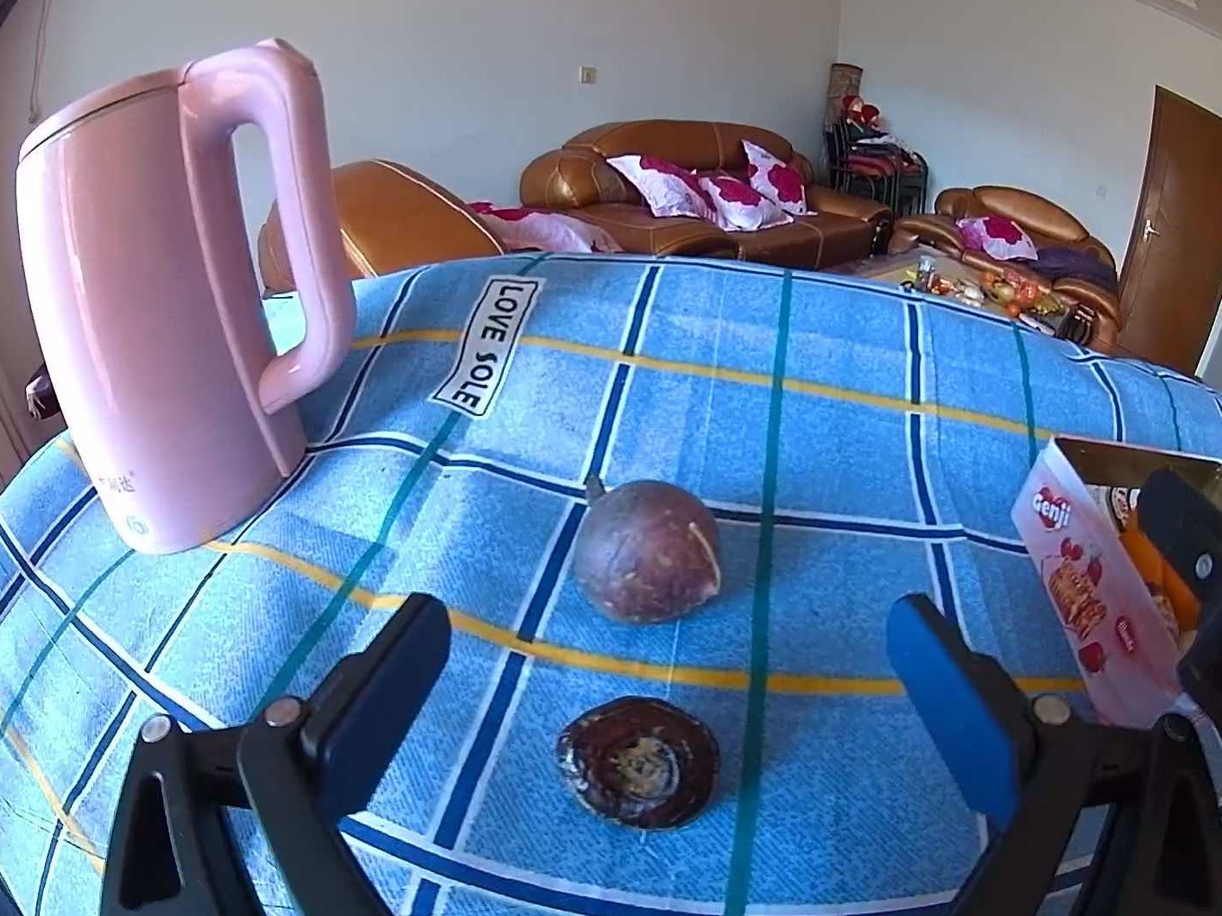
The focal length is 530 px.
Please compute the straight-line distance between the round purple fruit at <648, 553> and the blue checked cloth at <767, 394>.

136 millimetres.

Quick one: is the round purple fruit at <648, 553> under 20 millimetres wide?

Nope.

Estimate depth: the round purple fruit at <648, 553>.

151 millimetres.

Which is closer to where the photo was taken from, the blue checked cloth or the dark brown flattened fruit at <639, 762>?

The dark brown flattened fruit.

